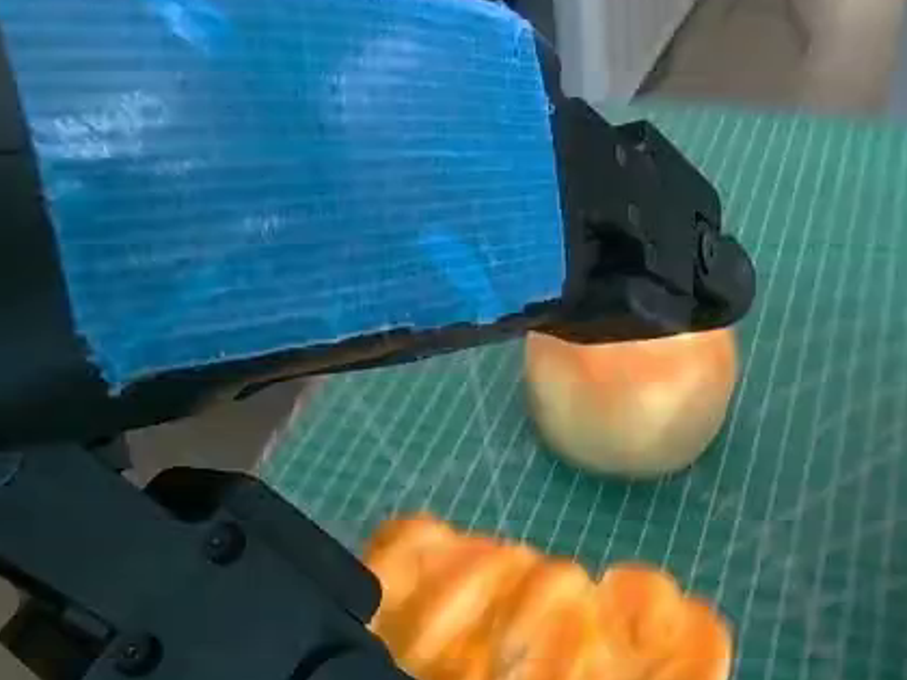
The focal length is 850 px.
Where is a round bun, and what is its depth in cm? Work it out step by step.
Location: (625, 409)
Edges: (530, 406), (726, 404)
Size in the image = √((726 - 530)² + (406 - 404)²) = 196 px
True size ≈ 6.6 cm
Depth = focal length · true size / size in the image = 850 · 6.6 / 196 = 28.6 cm
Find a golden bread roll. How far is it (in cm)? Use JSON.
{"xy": [592, 676], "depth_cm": 21.0}
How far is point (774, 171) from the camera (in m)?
0.423
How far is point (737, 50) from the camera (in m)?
1.909
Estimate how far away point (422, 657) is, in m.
0.212
